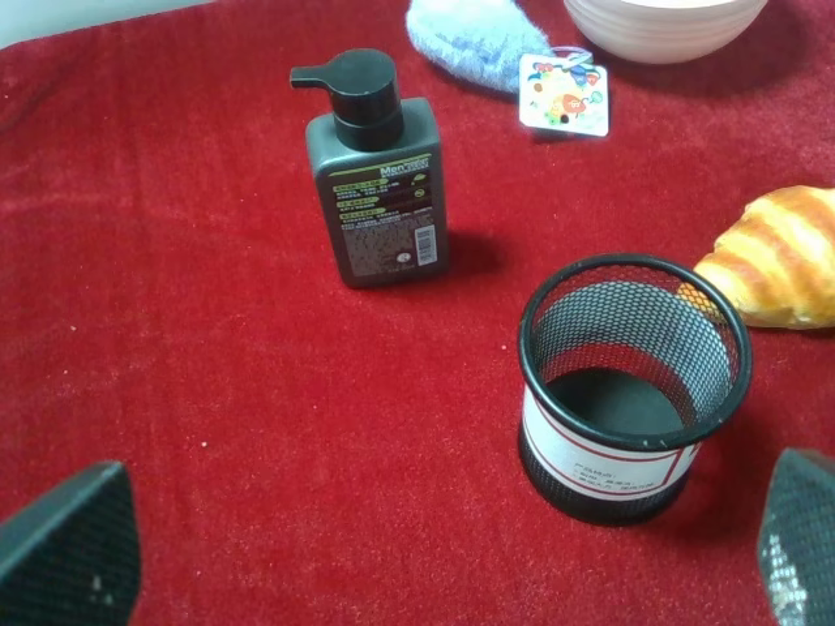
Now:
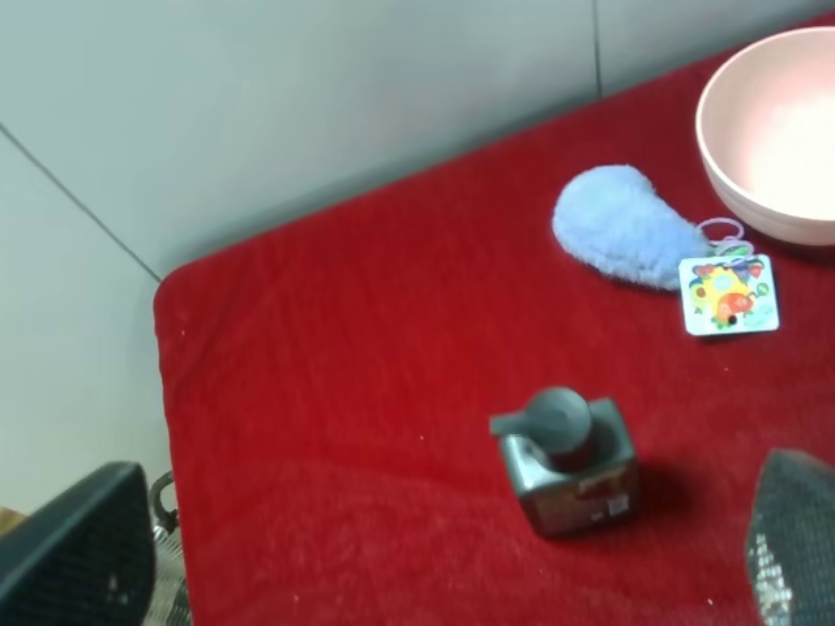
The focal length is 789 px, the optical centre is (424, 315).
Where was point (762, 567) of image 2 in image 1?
on the gripper
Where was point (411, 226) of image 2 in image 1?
[269, 28]
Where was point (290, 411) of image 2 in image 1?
[106, 169]
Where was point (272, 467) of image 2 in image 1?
[75, 214]
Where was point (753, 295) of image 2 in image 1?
[587, 100]
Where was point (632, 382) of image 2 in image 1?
[462, 169]
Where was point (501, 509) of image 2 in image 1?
[313, 264]
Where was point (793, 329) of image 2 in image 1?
[621, 138]
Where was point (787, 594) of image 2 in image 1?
on the gripper
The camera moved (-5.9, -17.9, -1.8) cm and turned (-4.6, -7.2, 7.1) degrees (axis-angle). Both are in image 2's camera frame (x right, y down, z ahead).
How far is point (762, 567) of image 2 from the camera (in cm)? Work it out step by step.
In image 1: it moves with the camera, so can't triangulate
Estimated depth ≈ 12.0 cm
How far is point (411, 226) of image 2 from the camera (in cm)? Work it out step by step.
In image 1: (269, 28)
Lens distortion: small
Corrected for the turn = (269, 28) rotated by (4.6, 7.2, -7.1) degrees = (328, -24)
Shift in y = -24 − 226 = -250 px
Pixels from centre = -24 − 315 = -339 px
Depth = (focal length × move down − pixels from centre × move ahead) / shift = (789 × (-17.9) − (-339) × (-1.8)) / (-250) = (-14123.1 − 610.2) / (-250) = -14733.3 / (-250) = 58.9 cm
